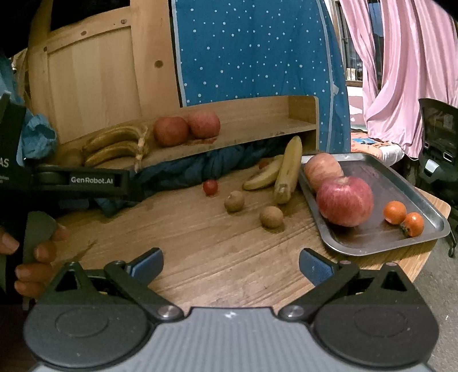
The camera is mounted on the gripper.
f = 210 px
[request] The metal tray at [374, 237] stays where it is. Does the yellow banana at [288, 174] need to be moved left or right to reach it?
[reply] right
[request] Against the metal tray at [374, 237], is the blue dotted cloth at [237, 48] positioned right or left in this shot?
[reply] left
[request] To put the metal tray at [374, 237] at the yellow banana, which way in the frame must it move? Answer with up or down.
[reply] up
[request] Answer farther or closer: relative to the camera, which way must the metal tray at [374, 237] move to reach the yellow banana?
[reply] farther
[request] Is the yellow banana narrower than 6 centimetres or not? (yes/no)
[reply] yes
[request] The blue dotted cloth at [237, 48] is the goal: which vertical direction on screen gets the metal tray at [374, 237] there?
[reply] up
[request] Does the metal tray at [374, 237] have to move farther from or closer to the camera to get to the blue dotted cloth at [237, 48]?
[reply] farther
